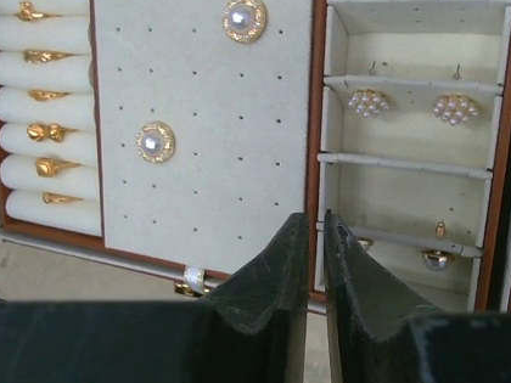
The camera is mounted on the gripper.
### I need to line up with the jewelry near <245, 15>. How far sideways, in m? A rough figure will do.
0.02 m to the left.

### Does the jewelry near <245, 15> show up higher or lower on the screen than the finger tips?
Higher.

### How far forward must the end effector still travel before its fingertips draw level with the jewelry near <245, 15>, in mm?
54 mm.

